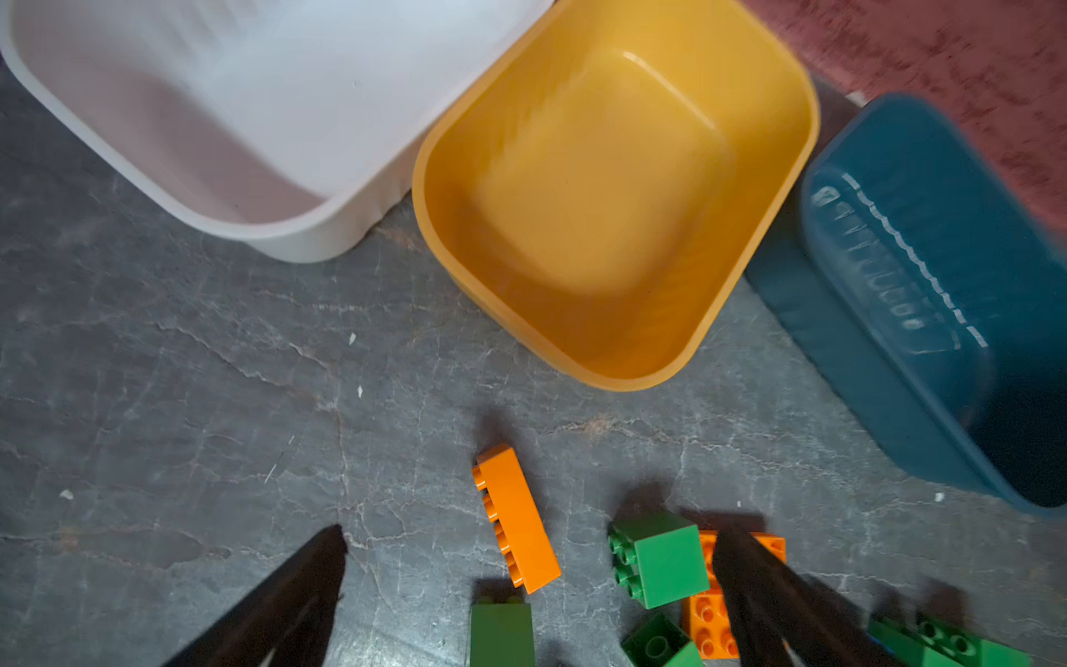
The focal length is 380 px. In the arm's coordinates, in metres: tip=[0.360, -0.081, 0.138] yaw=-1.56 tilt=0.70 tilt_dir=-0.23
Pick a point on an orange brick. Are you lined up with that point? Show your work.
Orange brick: pixel (515, 517)
Going straight down, the gripper lands at: (486, 481)
Gap right in the image ~ 0.016 m
Gap up in the image ~ -0.017 m
Image right, in the arm's axes = (cos(yaw), sin(yaw)) = (cos(-1.56), sin(-1.56)) = (0.011, -1.000)
Image up, in the arm's axes = (-sin(yaw), cos(yaw)) = (1.000, 0.011)
Move = gap right * image right + gap up * image up = 0.016 * (0.011, -1.000) + (-0.017) * (1.000, 0.011) = (-0.017, -0.016) m
New position = tip + move = (0.360, -0.081) + (-0.017, -0.016) = (0.343, -0.097) m
Length of the move = sqrt((-0.017)**2 + (-0.016)**2) = 0.023 m
Lined up (within 0.02 m)? 0.023 >= 0.02, so no
